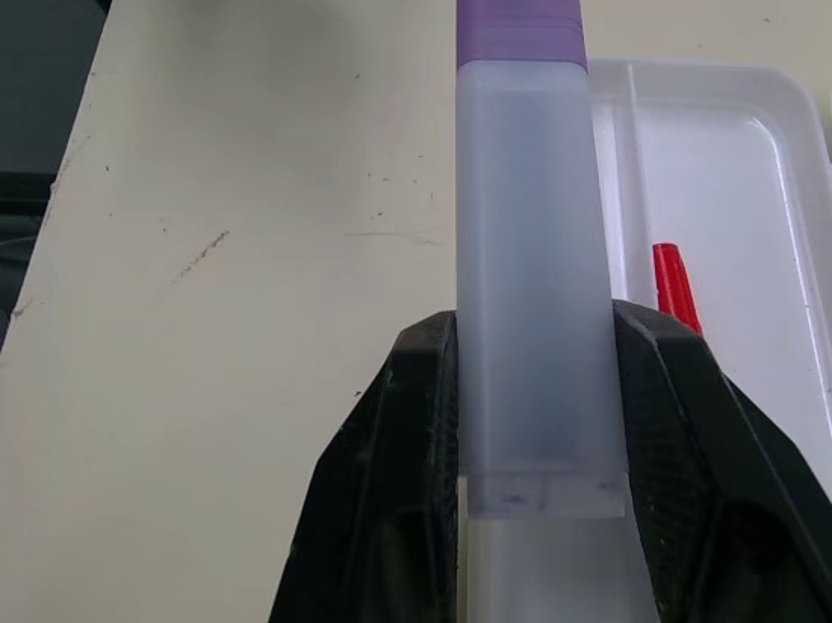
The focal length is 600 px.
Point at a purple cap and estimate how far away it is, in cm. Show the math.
Position in the image: (519, 11)
Endpoints: (457, 3), (578, 3)
Apparent size = 578 - 457 = 121 px
Real size ≈ 2.2 cm
Depth = focal length · real size / apparent size = 600 · 2.2 / 121 = 10.9 cm
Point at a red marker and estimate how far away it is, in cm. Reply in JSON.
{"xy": [673, 278], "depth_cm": 14.9}
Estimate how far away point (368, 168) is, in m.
0.169
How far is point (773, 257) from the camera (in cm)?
16.2
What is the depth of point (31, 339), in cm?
14.5
